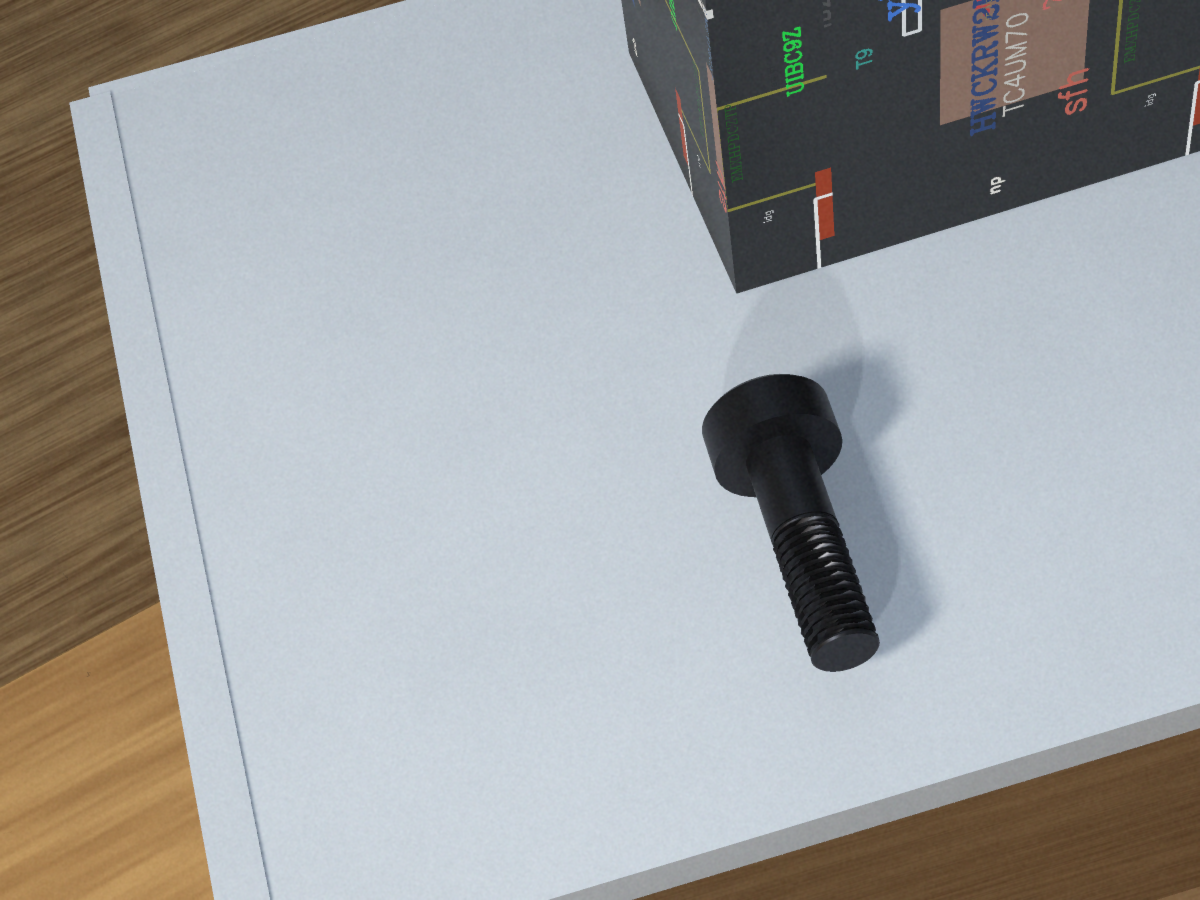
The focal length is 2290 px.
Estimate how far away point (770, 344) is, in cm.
42.2
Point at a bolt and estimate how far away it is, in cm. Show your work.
Pixel: (784, 471)
Opposite edges: (753, 379), (846, 669)
Apparent size = sqrt((846 - 753)^2 + (669 - 379)^2) = 305 px
Real size ≈ 5.3 cm
Depth = focal length * real size / apparent size = 2290 * 5.3 / 305 = 39.8 cm
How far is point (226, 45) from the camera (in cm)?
227.9
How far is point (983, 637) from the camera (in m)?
0.381
